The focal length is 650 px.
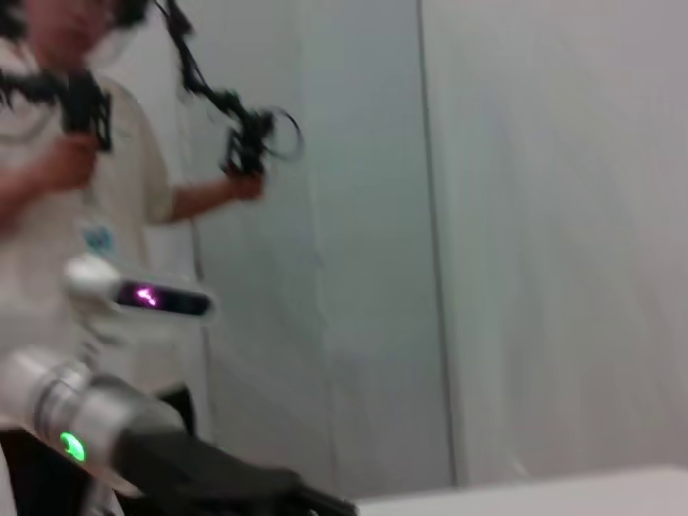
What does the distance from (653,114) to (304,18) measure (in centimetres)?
131.7

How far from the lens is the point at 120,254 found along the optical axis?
4.005 feet

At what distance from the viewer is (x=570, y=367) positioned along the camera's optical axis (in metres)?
1.322

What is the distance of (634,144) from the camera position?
1067mm

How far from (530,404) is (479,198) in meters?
0.537

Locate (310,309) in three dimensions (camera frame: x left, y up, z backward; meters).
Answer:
(0.130, -0.156, -2.054)

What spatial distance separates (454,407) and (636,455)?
3.091 feet

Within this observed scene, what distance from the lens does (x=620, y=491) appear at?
2.225ft

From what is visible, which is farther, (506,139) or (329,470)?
(329,470)

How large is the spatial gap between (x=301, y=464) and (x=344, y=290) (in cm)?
56.7

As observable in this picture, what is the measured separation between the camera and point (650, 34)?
3.307 ft

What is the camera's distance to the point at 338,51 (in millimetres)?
2063

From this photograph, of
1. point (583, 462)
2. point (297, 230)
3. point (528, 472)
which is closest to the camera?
point (583, 462)

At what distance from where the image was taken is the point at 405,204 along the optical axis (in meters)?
2.073

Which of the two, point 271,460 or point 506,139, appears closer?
point 506,139

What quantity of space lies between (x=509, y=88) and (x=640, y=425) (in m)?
0.781

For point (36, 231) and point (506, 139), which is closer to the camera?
point (36, 231)

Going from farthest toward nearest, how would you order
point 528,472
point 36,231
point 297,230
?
point 297,230, point 528,472, point 36,231

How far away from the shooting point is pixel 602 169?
1.159 m

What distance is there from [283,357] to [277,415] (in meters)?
0.184

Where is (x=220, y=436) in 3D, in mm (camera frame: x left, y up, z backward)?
(407, -553, -2040)

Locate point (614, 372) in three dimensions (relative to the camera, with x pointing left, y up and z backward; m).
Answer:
(-0.470, -0.202, -1.174)

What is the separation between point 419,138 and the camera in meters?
2.074
